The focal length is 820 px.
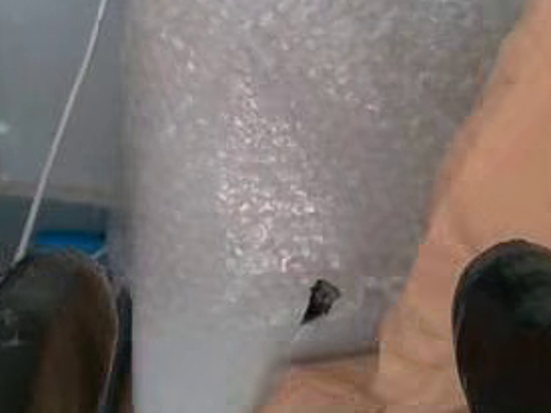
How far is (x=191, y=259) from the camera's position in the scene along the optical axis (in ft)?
1.58

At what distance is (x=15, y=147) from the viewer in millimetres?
1113

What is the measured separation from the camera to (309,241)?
17.79 inches

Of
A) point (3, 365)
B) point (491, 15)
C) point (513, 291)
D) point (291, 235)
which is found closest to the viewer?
point (3, 365)

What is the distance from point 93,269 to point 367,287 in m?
0.38

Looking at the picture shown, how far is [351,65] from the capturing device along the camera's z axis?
384 millimetres

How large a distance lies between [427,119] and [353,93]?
37mm

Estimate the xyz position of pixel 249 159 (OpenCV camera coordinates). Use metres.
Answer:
(-0.014, -0.025, 0.426)

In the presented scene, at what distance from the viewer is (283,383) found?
55.4 cm

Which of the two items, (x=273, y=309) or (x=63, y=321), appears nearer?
(x=63, y=321)

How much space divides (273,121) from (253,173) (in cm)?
3.5

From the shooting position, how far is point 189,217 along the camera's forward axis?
0.46 m

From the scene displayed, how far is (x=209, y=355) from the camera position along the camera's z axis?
568 mm

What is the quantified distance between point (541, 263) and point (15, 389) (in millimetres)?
60

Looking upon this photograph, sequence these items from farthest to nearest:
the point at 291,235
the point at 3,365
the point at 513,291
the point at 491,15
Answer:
the point at 291,235 → the point at 491,15 → the point at 513,291 → the point at 3,365

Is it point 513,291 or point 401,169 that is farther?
point 401,169

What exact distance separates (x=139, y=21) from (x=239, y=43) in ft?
0.18

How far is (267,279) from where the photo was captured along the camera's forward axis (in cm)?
47.8

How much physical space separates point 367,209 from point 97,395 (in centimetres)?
34.0

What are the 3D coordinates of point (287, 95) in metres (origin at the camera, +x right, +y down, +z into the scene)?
(0.005, -0.054, 0.398)

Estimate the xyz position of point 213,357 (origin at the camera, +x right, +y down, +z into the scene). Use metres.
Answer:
(-0.044, 0.106, 0.567)

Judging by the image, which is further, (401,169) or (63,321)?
(401,169)

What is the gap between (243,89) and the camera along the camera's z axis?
15.76 inches
